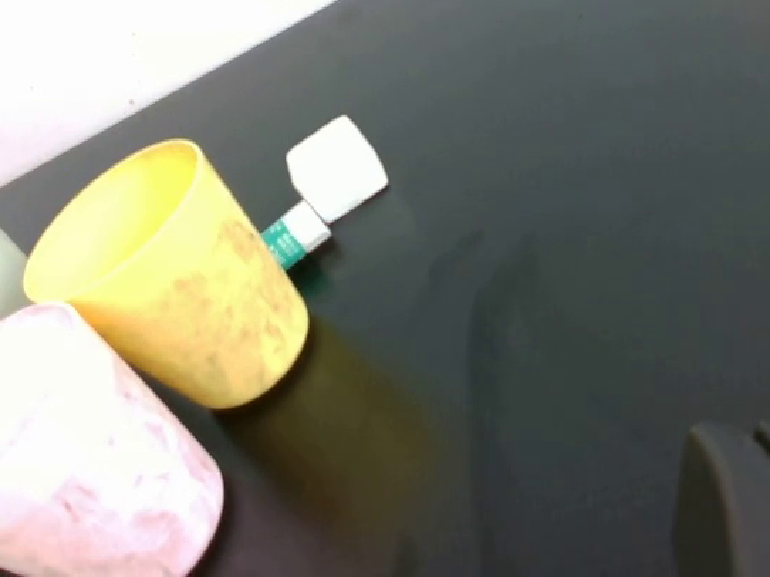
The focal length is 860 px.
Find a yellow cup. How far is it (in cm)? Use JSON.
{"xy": [178, 279], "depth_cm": 24.3}
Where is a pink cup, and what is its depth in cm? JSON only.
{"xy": [63, 449], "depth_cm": 20.6}
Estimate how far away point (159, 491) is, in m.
0.235
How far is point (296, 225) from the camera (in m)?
0.320
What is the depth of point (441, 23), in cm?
39.3
